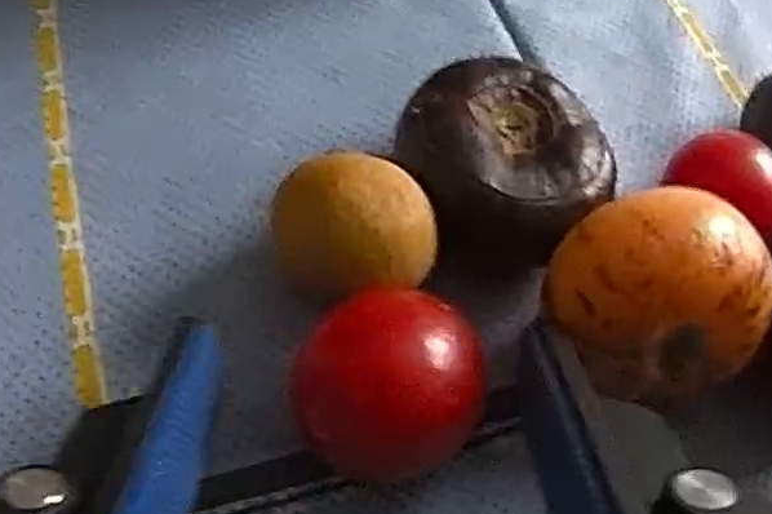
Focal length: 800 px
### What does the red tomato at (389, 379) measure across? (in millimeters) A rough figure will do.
28 millimeters wide.

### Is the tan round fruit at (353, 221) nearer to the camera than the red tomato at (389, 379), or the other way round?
Closer: the red tomato

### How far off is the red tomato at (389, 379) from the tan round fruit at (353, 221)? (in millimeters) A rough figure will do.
Roughly 29 millimeters.

